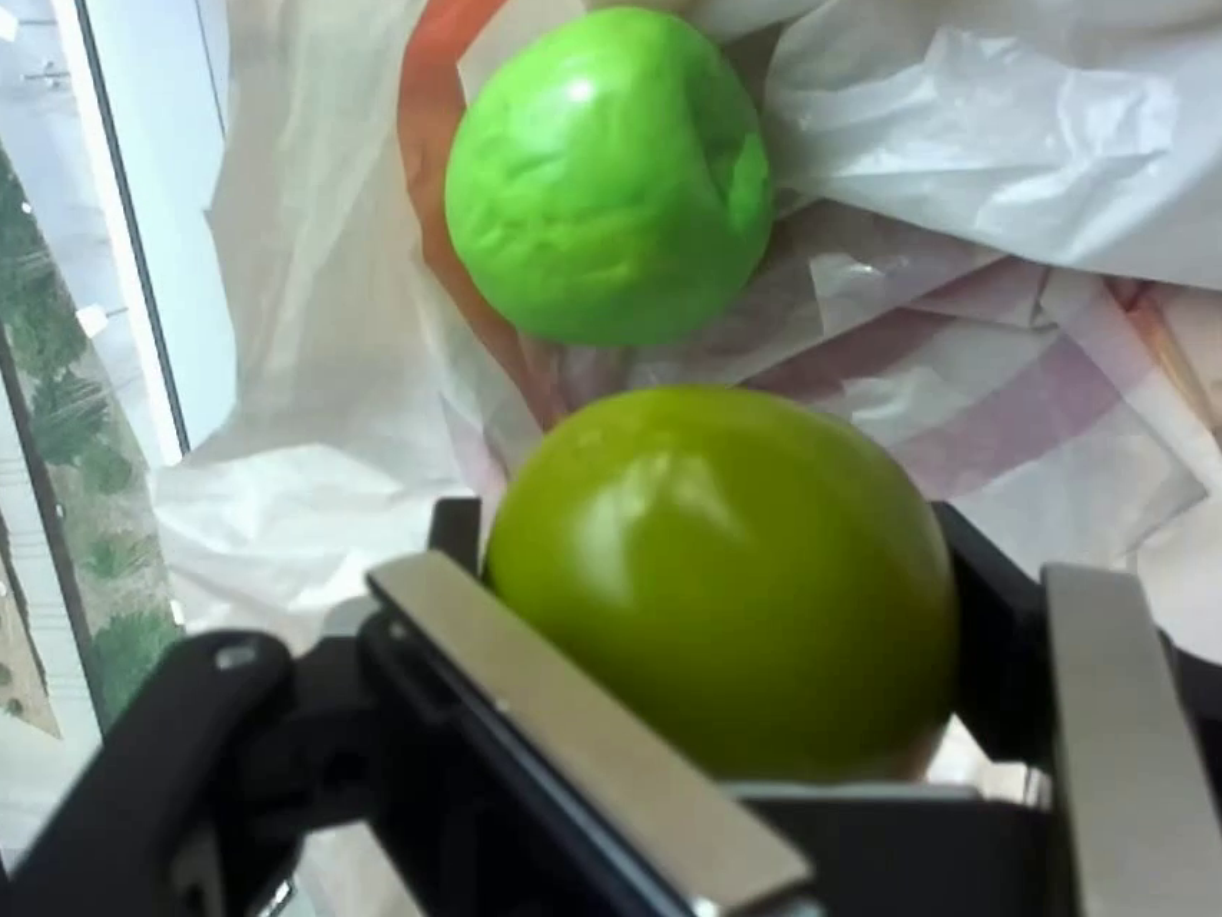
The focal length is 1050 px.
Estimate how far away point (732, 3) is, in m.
0.252
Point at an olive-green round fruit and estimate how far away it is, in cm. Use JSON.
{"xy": [725, 560], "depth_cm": 12.4}
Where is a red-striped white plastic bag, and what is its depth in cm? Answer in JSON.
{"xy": [1026, 159], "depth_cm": 22.9}
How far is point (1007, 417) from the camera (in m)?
0.284
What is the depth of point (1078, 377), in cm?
27.0
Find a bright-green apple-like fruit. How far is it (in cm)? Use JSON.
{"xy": [609, 181], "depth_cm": 21.3}
